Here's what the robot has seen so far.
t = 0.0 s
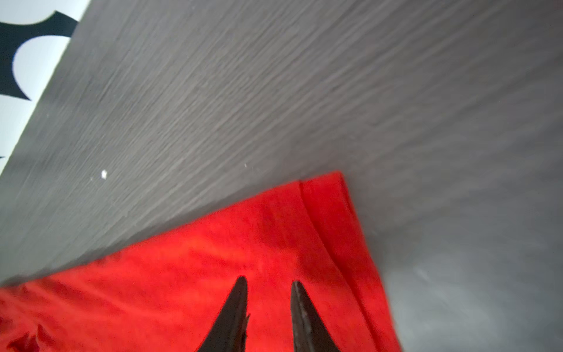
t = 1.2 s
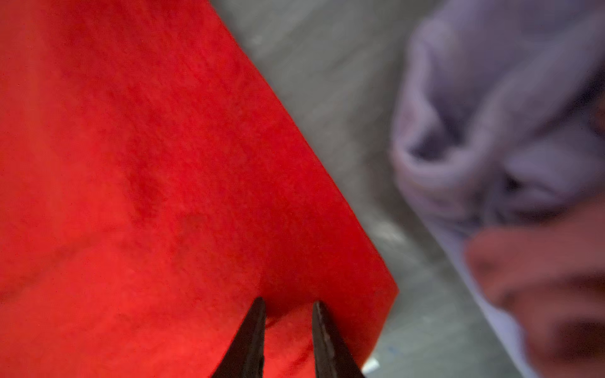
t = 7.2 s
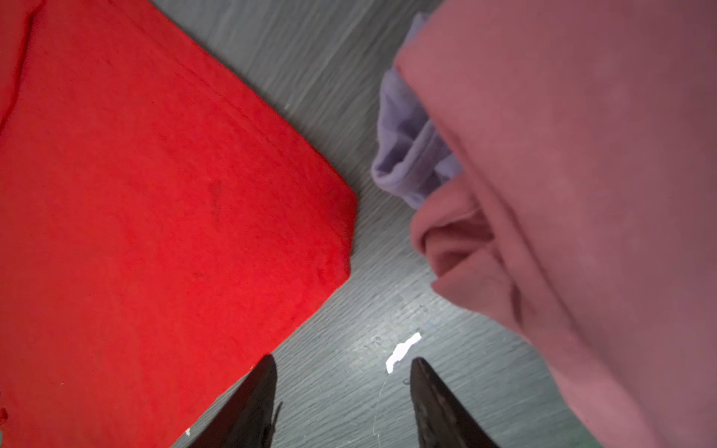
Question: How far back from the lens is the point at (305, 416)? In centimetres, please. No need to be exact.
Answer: 19 cm

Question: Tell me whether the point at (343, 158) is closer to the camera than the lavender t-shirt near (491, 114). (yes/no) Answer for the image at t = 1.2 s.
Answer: no

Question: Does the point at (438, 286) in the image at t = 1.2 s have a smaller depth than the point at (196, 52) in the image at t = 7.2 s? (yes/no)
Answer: yes

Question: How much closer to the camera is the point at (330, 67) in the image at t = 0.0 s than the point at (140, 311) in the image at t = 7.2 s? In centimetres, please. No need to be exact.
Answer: 13 cm

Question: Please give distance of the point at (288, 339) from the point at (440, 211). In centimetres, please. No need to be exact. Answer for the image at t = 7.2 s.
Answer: 14 cm

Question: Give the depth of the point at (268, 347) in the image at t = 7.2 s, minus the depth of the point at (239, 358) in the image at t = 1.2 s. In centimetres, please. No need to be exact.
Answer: 12 cm

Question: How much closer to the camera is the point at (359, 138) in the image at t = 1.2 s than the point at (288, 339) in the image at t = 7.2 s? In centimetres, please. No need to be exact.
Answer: 10 cm

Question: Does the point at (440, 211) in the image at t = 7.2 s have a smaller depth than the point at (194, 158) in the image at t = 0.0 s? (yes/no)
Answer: yes

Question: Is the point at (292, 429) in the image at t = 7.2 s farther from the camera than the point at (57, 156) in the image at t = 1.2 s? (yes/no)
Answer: yes

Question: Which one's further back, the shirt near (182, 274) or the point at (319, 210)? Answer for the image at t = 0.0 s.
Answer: the shirt near (182, 274)

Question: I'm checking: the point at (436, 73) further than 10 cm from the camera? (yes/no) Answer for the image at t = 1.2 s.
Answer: no

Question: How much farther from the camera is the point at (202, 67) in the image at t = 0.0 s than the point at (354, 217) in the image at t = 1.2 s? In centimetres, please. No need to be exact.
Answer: 4 cm

